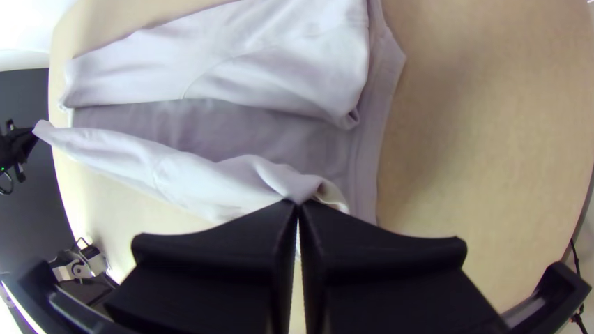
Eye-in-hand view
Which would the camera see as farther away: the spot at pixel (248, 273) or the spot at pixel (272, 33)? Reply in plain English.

the spot at pixel (272, 33)

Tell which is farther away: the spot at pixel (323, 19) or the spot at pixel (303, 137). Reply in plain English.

The spot at pixel (303, 137) is the more distant one.

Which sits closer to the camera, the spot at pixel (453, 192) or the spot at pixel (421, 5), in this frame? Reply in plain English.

The spot at pixel (421, 5) is the nearer one.

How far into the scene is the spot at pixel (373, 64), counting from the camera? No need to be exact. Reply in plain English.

Its depth is about 7 inches.

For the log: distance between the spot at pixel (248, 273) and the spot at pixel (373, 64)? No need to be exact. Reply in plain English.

Approximately 7 inches.

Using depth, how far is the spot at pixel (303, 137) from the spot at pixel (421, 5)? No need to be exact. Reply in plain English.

My estimate is 6 inches.

